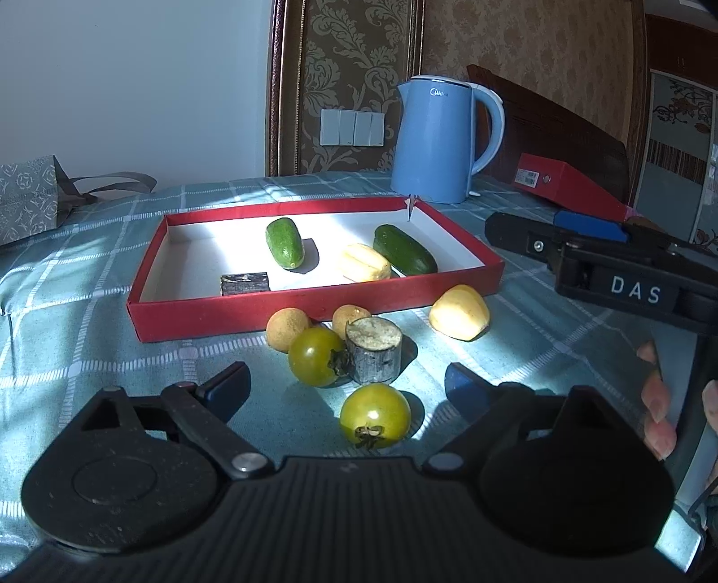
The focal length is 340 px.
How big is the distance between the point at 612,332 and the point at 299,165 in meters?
0.694

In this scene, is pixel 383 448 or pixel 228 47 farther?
pixel 228 47

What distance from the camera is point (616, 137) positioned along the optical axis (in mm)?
1569

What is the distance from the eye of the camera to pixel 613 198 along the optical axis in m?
0.633

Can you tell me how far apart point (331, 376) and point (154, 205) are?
0.457m

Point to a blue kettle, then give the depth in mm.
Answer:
[432,139], 534 mm

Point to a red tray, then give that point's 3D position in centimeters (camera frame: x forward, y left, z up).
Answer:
[251,314], at (21.8, 6.5, -2.0)

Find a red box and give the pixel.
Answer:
(569, 184)

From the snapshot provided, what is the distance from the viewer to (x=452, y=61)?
0.832 meters

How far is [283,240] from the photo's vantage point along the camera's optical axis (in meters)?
0.297

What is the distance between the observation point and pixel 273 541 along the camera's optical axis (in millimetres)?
39

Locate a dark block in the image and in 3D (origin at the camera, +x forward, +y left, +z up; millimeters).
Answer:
(245, 284), at (218, 70, 1)

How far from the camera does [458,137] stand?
531 millimetres

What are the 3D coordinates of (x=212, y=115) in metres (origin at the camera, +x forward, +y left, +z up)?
(0.631, 0.304, 0.377)

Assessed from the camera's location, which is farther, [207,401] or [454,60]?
[454,60]

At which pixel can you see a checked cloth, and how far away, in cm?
(90, 278), 26.5 cm

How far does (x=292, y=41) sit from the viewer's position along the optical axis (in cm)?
57.6

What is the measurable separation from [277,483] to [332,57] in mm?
815

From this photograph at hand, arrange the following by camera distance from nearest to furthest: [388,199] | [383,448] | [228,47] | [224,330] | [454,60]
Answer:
[383,448], [224,330], [388,199], [228,47], [454,60]

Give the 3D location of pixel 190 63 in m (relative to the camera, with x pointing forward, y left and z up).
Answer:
(0.551, 0.344, 0.484)

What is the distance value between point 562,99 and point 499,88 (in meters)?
0.602

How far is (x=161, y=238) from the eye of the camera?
11.97 inches

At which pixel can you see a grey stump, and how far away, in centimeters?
(373,343), 18.4 centimeters
